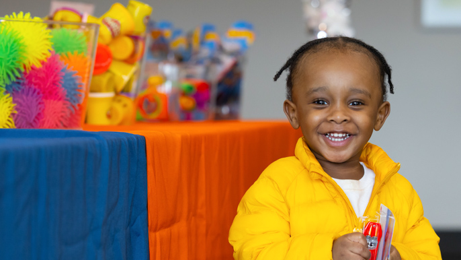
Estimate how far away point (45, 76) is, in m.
1.762
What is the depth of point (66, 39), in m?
1.796
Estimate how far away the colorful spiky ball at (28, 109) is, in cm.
174.0
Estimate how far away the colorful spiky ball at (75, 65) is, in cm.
182.0
